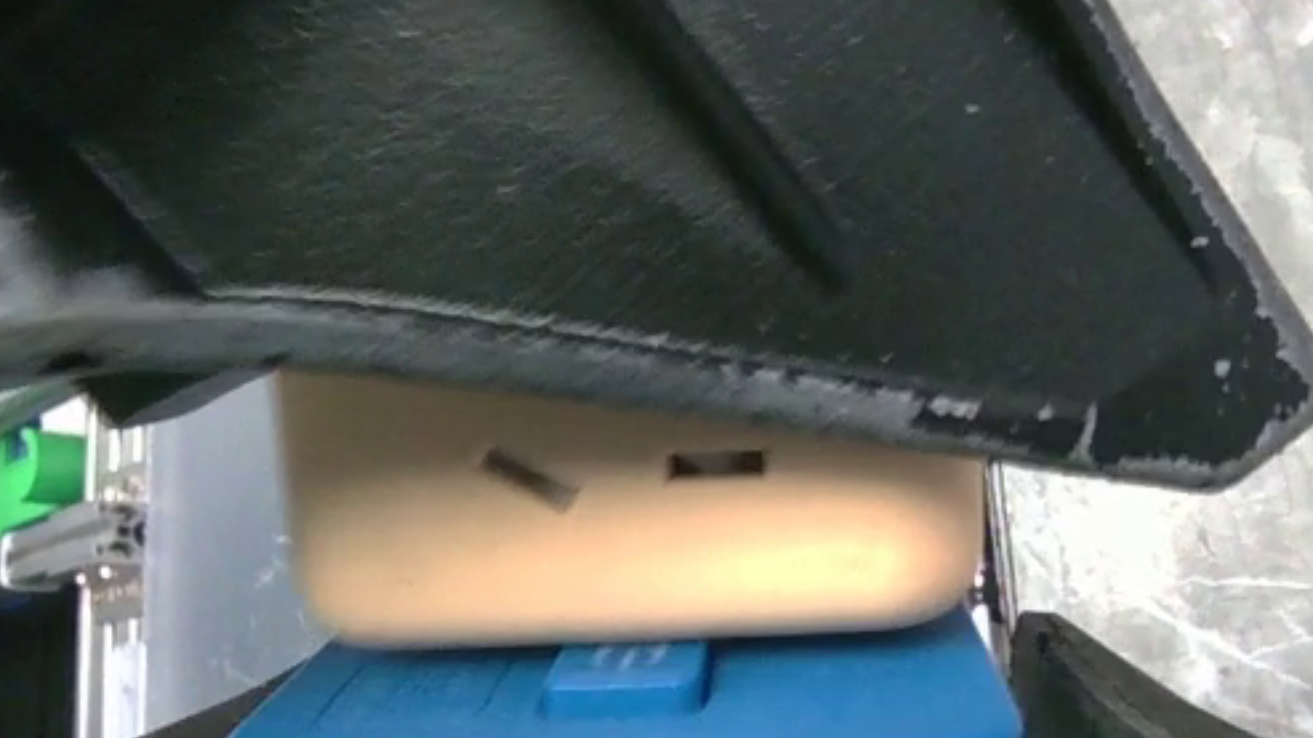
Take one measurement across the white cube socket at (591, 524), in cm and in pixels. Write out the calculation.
Real size: about 5.5 cm
Opposite edges: (289, 506), (980, 548)
Size in the image = sqrt((980 - 289)^2 + (548 - 506)^2) = 692 px
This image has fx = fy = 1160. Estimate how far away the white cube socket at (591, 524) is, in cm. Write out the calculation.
Distance = focal length * real size / size in the image = 1160 * 5.5 / 692 = 9.2 cm
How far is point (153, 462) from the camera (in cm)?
64.8
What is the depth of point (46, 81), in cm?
6.5
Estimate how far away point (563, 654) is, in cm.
9.4
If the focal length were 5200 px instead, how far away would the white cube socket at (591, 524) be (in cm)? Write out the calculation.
Distance = focal length * real size / size in the image = 5200 * 5.5 / 692 = 41.3 cm
